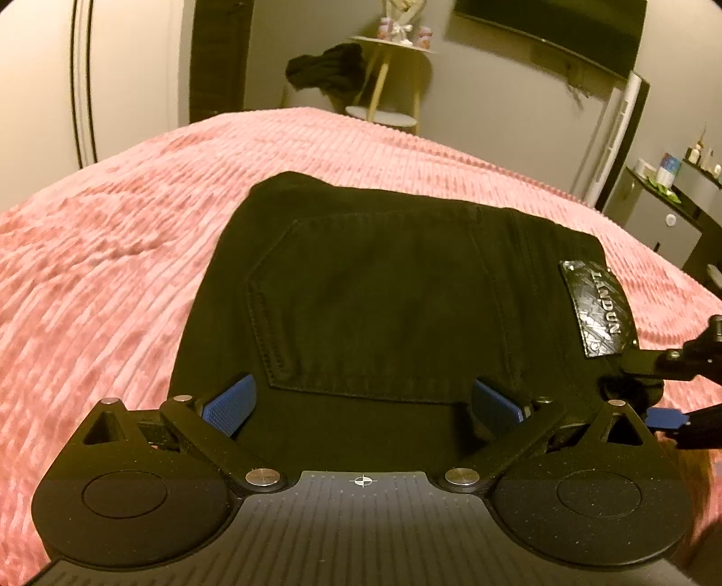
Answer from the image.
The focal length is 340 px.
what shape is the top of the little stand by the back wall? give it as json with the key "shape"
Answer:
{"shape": "round"}
When you look at this picture and think about how far things are from the camera, which would you say is nearer, the pink ribbed bedspread @ column 113, row 252 or the dark garment @ column 325, row 67?
Answer:
The pink ribbed bedspread is in front.
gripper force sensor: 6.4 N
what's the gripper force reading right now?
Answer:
6.4 N
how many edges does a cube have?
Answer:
12 edges
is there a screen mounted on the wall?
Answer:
yes, there is
How far is the spot at column 565, row 509 from where the picture was taken?
Answer:
Approximately 4.5cm.
Next, the distance between the spot at column 565, row 509 and the pink ribbed bedspread @ column 113, row 252.
Answer:
Around 33.3cm, point to point.
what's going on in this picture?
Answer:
a gripper is in front of a folded dark piece of clothing lying on a pink ribbed bedspread, with a room in the background.
